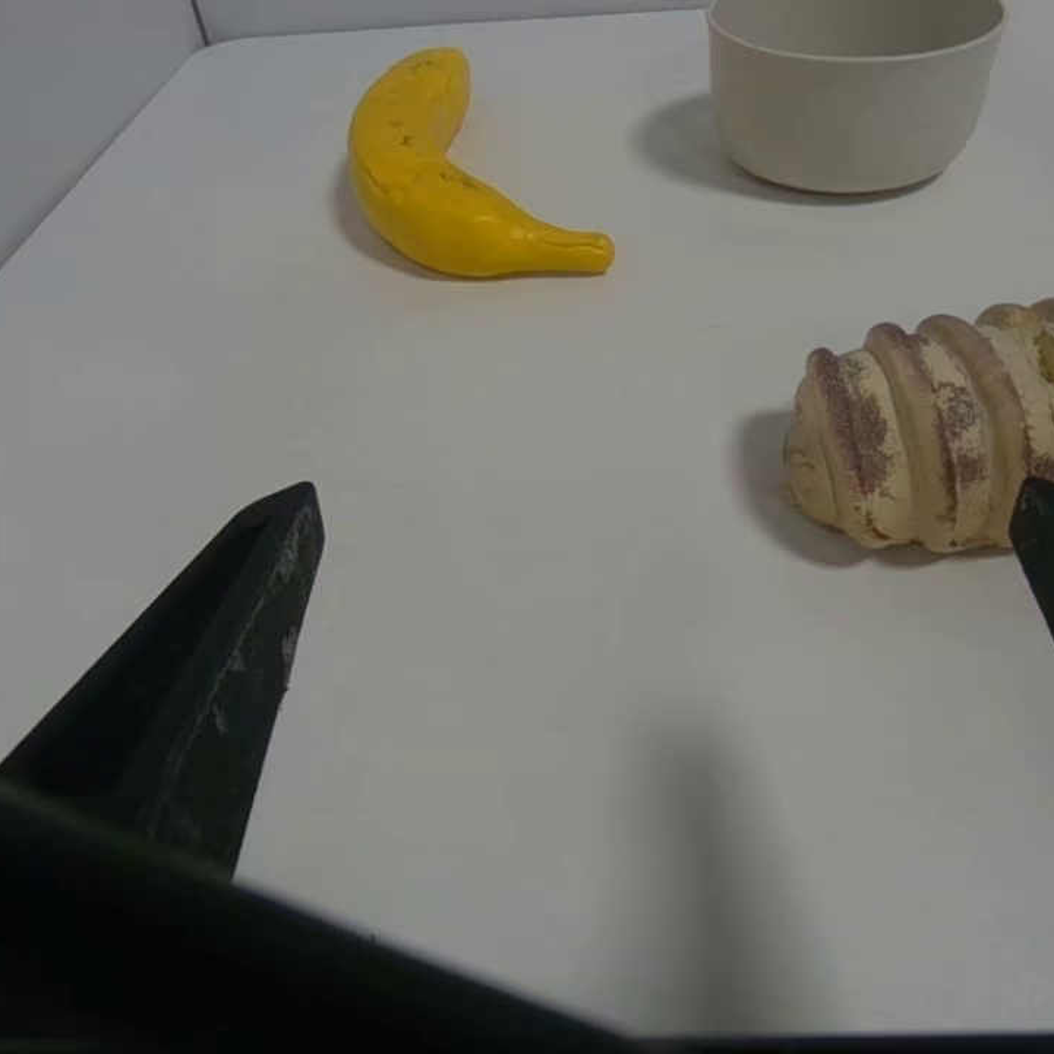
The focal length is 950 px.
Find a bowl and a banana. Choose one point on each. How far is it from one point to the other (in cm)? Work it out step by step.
Bowl: at (848, 78), depth ≈ 32.6 cm
Banana: at (438, 214), depth ≈ 32.9 cm
Difference across the image ≈ 15.0 cm
Depth difference = 32.9 - 32.6 = 0.3 cm
Straight-line distance = √(difference across the image² + depth difference²) = √(15.0² + 0.3²) = 15.0 cm
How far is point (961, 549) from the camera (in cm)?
22.7
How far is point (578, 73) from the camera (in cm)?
48.0
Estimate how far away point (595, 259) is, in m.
0.335
